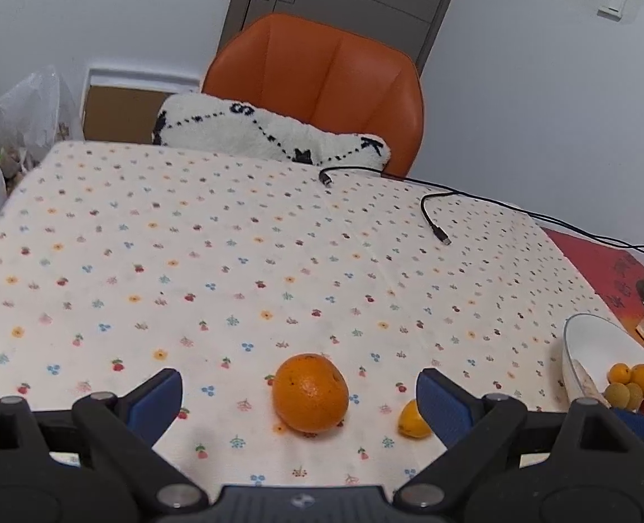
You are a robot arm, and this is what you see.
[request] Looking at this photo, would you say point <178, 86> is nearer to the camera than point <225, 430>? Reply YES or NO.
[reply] NO.
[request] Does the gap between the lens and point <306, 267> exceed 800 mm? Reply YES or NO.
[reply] NO.
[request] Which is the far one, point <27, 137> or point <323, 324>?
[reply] Point <27, 137>.
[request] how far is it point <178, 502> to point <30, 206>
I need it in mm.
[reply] 321 mm.
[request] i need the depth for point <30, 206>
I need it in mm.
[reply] 277 mm.
